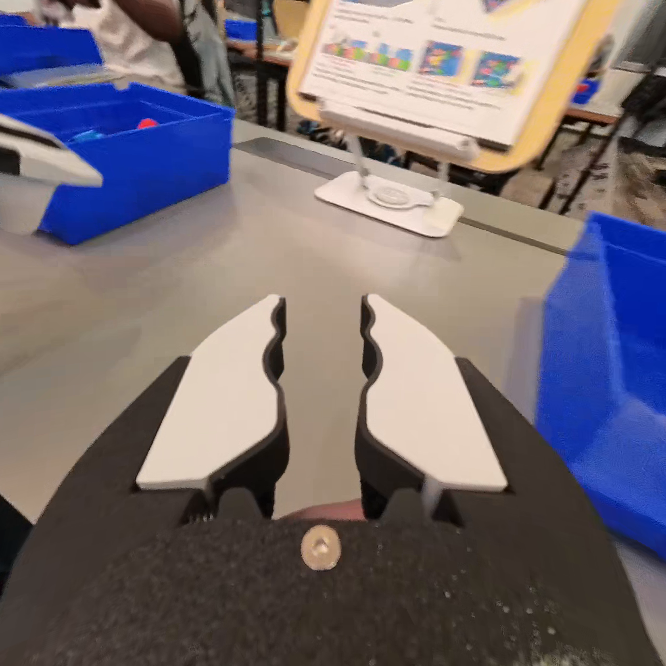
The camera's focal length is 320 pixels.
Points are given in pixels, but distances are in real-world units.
Calculate the distance from the point at [67, 287] to the point at [632, 101].
72.5 inches
Calculate the distance from the point at [373, 469] to the point at [338, 39].
20.9 inches
Calculate the distance from the point at [190, 328] to the point at [618, 84].
242.1 inches
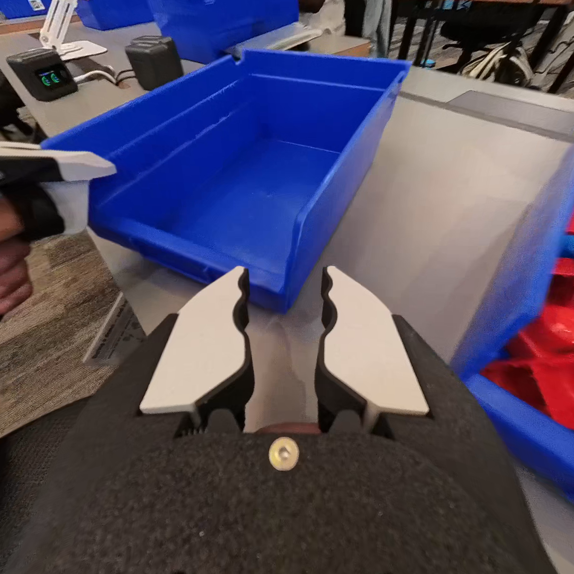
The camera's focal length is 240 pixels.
Calculate the distance from the point at [324, 181] to the point at [289, 156].
9.4 inches
Calculate the distance from the point at [138, 242] to the point at [299, 99].
11.2 inches
Calculate the distance from the point at [554, 141] to the point at [572, 84].
135.6 inches
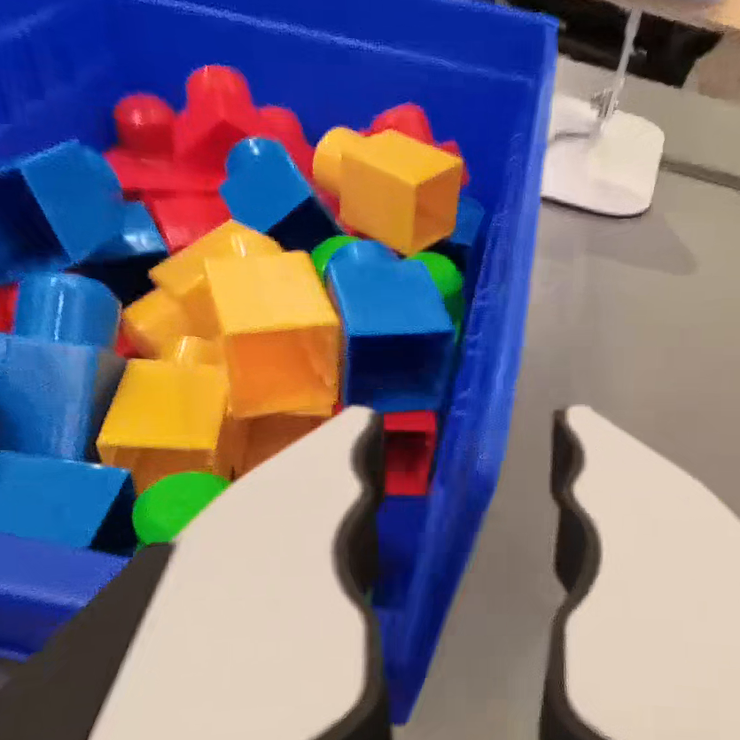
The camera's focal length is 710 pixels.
Calculate the distance from the point at [616, 251] to the point at [666, 93].
11.2 inches
Calculate the distance from the point at [129, 450] to the point at [673, 446].
7.8 inches
Calculate the distance from the point at [166, 47] to the point at [252, 292].
8.2 inches
